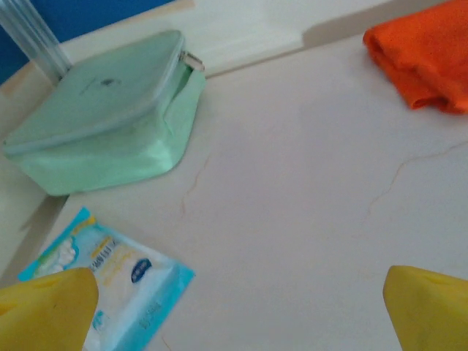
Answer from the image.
Distance from the claw tips to the orange t-shirt @ x=428, y=62 is estimated at three hundred fifty-seven millimetres.
